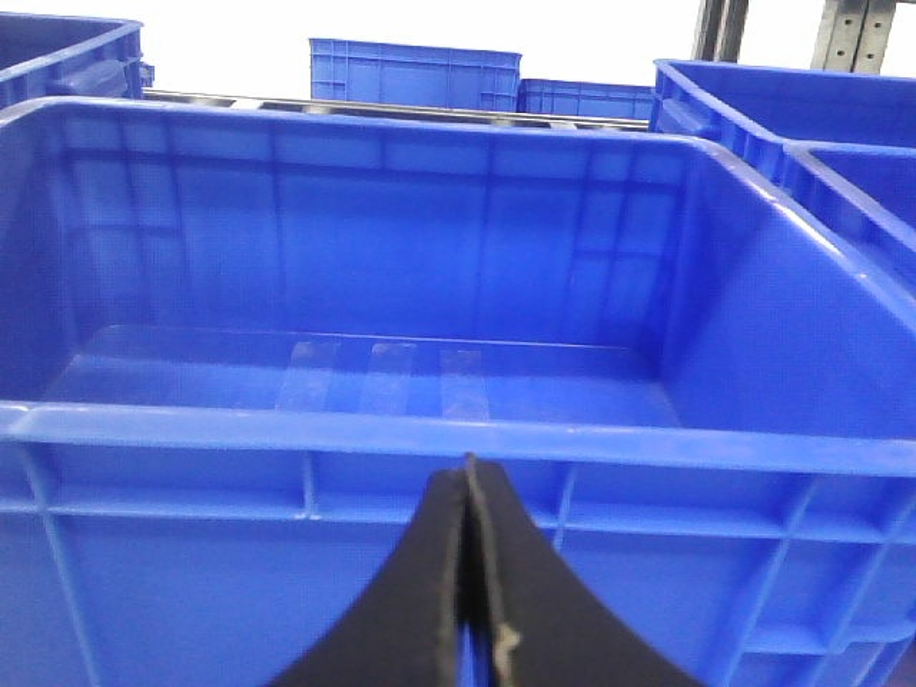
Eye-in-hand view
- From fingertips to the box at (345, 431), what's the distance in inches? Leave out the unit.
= 2.7
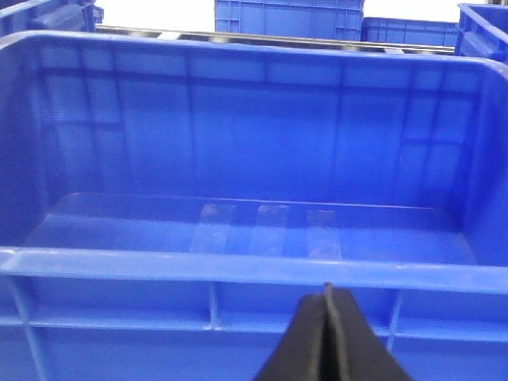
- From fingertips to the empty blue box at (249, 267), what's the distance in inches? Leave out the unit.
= 2.7
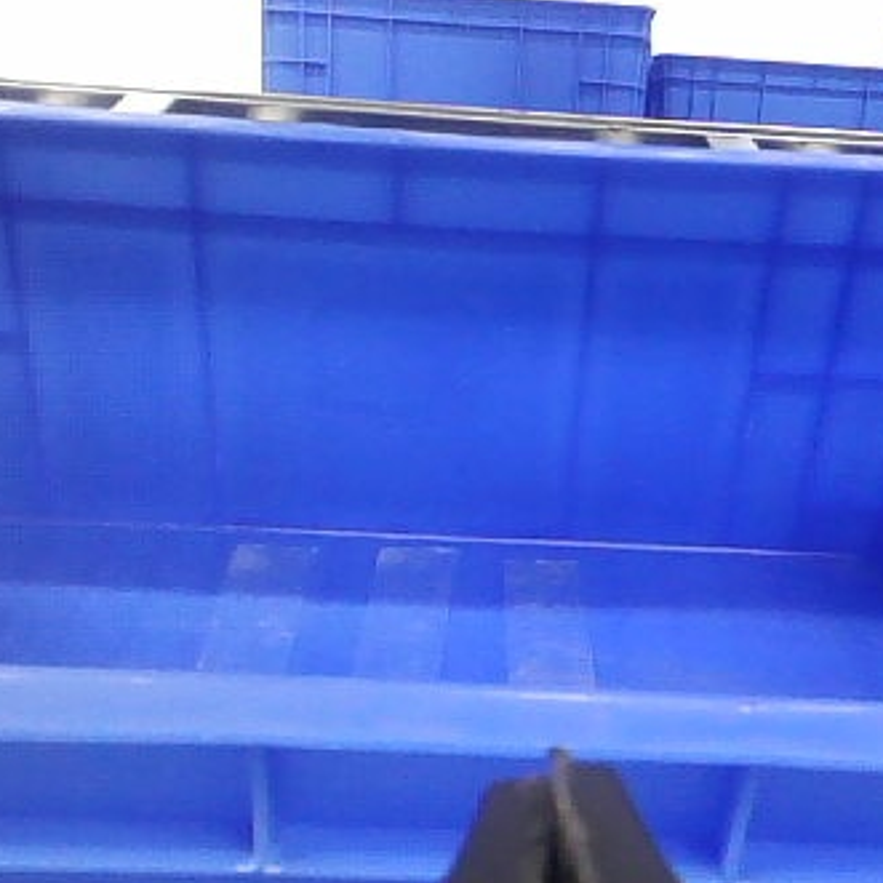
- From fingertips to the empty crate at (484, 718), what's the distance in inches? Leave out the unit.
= 2.5
